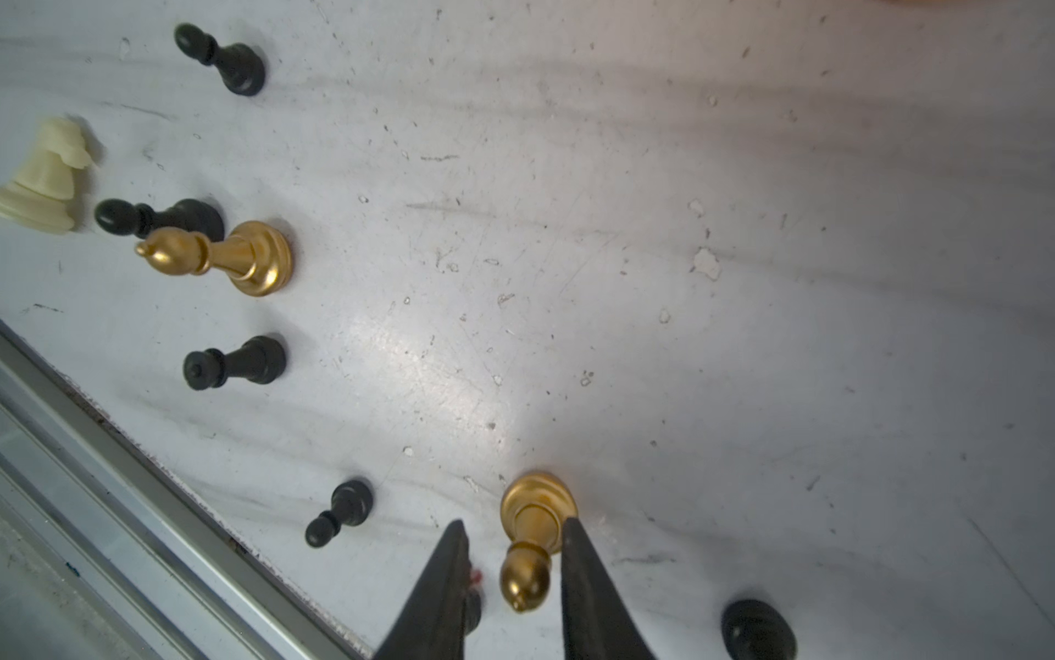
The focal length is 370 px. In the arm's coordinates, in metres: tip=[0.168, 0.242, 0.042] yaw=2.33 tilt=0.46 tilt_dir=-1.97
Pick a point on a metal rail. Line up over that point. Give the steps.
Metal rail: at (114, 486)
Spot straight below the gripper: (527, 503)
Error right in the image ≈ -0.196 m
Error up in the image ≈ -0.021 m (measured parallel to the ground, though from here the point appears above the landing spot)
Image right, in the arm's axes = (cos(yaw), sin(yaw)) = (cos(2.33), sin(2.33)) = (-0.688, 0.725)
Image up, in the arm's axes = (-sin(yaw), cos(yaw)) = (-0.725, -0.688)
Move = error right × image right + error up × image up = -0.196 × (-0.688, 0.725) + (-0.021) × (-0.725, -0.688) = (0.150, -0.128) m
Target = tip + move = (0.168, 0.242) + (0.150, -0.128) = (0.318, 0.114) m
Length of the move = √(0.150² + (-0.128)²) = 0.197 m
Lined up before moving (within 0.02 m)? 0.197 ≥ 0.02, so no
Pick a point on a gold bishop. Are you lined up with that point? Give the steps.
Gold bishop: at (227, 257)
Spot straight below the gripper: (527, 503)
Error right in the image ≈ -0.098 m
Error up in the image ≈ 0.071 m
Image right, in the arm's axes = (cos(yaw), sin(yaw)) = (cos(2.33), sin(2.33)) = (-0.688, 0.725)
Image up, in the arm's axes = (-sin(yaw), cos(yaw)) = (-0.725, -0.688)
Move = error right × image right + error up × image up = -0.098 × (-0.688, 0.725) + 0.071 × (-0.725, -0.688) = (0.016, -0.120) m
Target = tip + move = (0.168, 0.242) + (0.016, -0.120) = (0.184, 0.122) m
Length of the move = √(0.016² + (-0.120)²) = 0.121 m
Lined up (within 0.02 m)? 0.121 ≥ 0.02, so no
